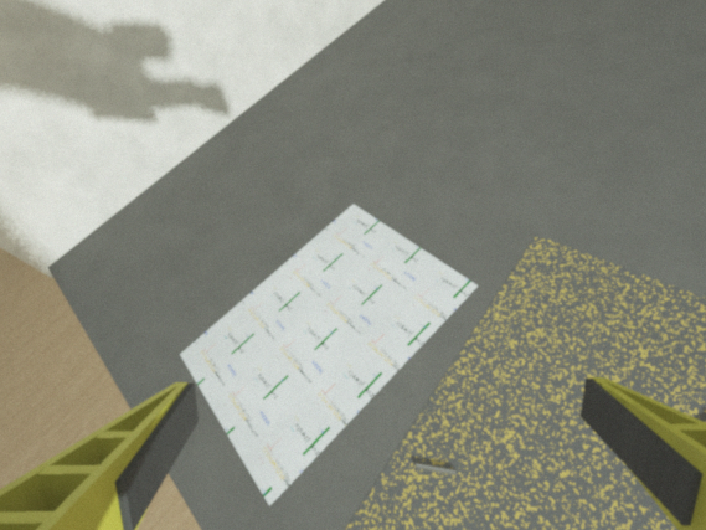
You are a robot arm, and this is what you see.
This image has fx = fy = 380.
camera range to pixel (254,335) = 18 inches
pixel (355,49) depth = 31 inches
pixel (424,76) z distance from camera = 26 inches
